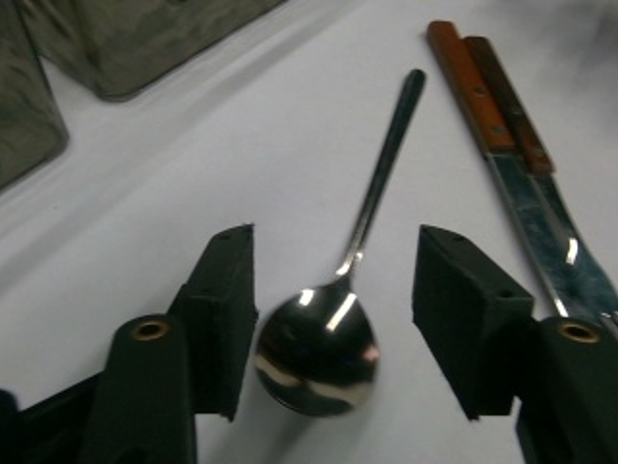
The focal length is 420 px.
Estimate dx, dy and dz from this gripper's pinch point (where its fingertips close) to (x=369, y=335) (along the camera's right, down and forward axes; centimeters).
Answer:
(1.3, 2.6, 2.2)

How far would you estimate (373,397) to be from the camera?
13.4 centimetres

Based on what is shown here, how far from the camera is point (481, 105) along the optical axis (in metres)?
0.205

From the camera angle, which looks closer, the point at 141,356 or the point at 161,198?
the point at 141,356

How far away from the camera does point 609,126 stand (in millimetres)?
232

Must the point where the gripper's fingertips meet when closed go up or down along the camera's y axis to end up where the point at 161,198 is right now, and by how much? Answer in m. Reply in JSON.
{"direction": "up", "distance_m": 0.020}

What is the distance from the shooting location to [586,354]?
61 mm

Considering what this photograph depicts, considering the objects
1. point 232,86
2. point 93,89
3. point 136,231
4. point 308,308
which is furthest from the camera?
point 232,86

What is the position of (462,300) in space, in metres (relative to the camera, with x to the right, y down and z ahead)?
(0.028, 0.013, 0.078)

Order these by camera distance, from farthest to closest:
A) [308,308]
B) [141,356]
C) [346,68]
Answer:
[346,68] → [308,308] → [141,356]

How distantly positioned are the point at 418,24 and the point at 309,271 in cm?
18.5

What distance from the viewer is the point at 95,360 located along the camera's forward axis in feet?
0.407

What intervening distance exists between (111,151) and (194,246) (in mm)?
55

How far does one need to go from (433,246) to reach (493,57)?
0.186m

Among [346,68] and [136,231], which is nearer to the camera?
[136,231]

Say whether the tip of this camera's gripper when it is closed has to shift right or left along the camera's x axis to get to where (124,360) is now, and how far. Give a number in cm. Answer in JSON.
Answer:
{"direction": "left", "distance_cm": 3.3}

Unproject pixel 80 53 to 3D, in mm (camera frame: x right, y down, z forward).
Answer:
(-91, -71, 163)

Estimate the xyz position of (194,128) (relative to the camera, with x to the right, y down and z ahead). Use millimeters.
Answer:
(-49, -44, 179)

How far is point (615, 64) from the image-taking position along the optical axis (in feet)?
0.879

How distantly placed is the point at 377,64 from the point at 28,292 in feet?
0.629

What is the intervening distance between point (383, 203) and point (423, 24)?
0.145 meters

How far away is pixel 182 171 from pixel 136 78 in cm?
4.8

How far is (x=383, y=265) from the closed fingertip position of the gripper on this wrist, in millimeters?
51

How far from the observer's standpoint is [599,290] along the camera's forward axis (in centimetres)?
16.3

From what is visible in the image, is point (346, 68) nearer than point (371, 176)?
No

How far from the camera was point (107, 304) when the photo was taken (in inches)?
5.25

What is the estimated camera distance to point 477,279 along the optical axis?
0.245 ft
